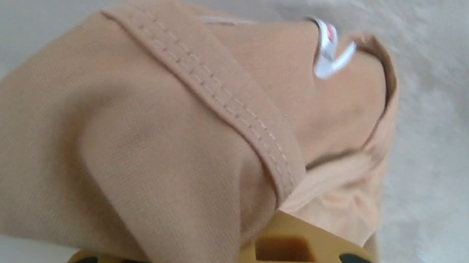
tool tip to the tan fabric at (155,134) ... 0.042 meters
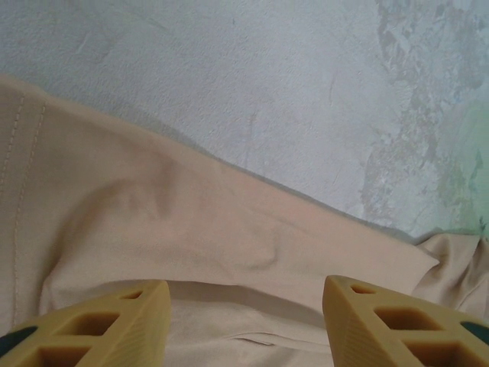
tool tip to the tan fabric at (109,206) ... 0.072 meters
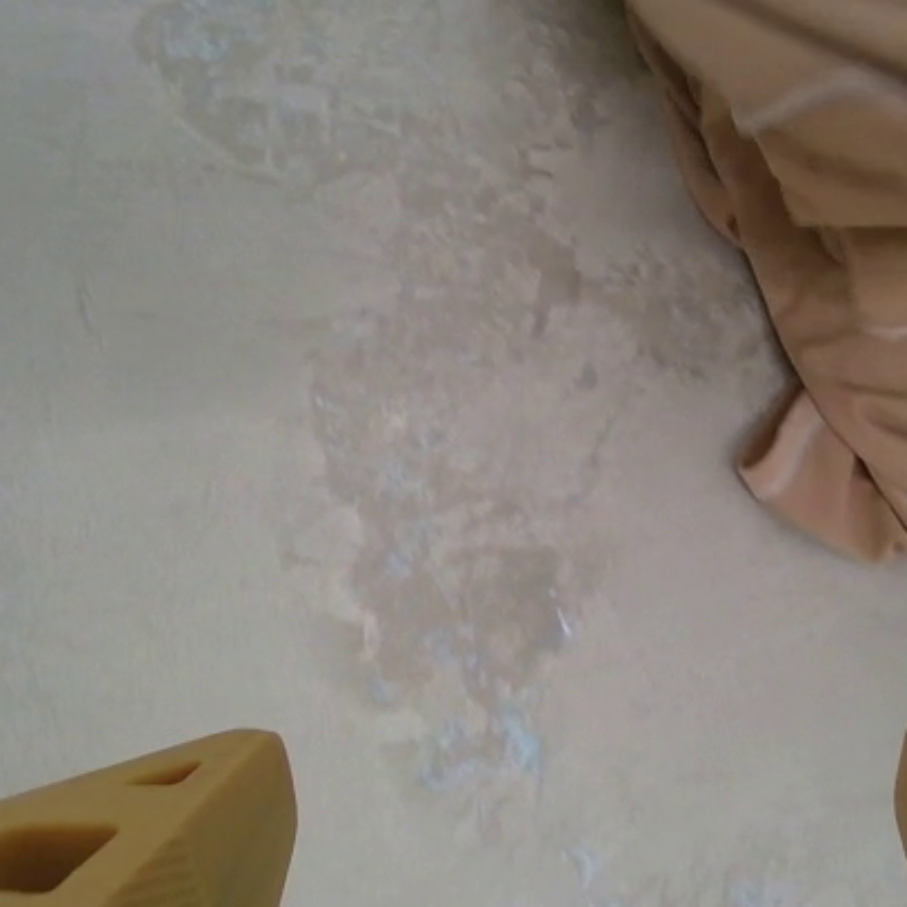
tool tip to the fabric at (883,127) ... 0.238 meters
